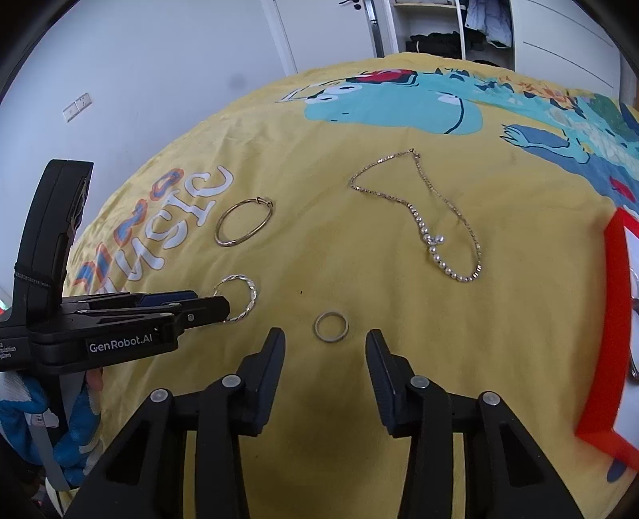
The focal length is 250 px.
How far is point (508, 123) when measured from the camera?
0.819 ft

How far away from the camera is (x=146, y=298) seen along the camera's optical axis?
0.512 ft

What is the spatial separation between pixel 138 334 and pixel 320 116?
0.396 meters

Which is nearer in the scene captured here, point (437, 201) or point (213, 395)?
point (213, 395)

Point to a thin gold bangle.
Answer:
[243,222]

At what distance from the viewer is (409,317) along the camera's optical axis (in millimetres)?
140

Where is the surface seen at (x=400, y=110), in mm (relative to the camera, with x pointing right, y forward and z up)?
(118, 311, 252)

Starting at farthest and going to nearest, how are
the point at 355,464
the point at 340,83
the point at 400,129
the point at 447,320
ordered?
1. the point at 340,83
2. the point at 400,129
3. the point at 447,320
4. the point at 355,464

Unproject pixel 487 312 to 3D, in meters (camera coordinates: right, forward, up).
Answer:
(0.101, 0.127, -0.025)

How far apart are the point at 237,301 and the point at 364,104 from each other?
0.382 m

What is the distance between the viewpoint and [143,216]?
0.984ft

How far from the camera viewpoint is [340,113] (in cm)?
33.9

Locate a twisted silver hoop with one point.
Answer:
(243, 298)

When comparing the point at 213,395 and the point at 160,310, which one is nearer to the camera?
the point at 213,395

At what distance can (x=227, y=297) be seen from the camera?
0.181 m

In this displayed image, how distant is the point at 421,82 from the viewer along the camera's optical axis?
0.401m

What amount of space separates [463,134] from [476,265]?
210 mm

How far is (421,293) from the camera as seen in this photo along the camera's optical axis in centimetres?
14.6

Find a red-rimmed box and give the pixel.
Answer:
(611, 319)

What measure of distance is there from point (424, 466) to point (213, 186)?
0.337 m

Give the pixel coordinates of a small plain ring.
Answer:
(331, 325)
